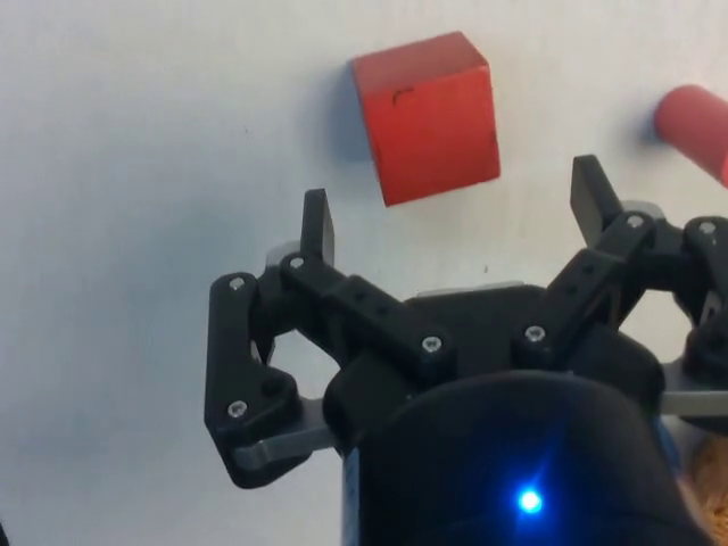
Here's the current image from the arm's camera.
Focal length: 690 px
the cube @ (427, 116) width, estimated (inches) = 2
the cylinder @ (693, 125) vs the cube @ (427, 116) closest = cube
